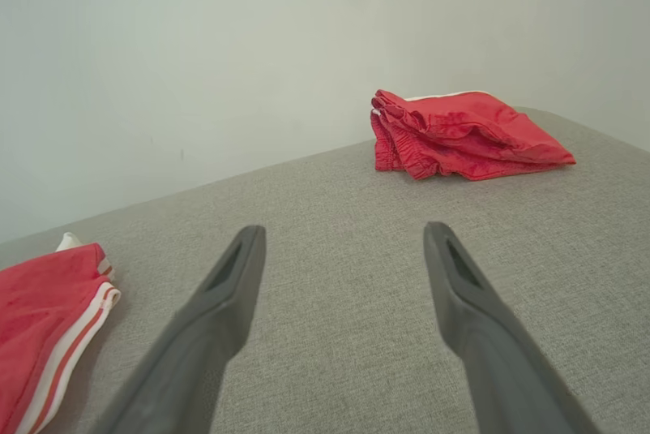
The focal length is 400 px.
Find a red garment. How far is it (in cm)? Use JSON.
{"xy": [446, 135], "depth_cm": 33.1}
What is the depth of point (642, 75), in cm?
70.0
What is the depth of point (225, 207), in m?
0.396
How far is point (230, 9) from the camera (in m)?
0.541
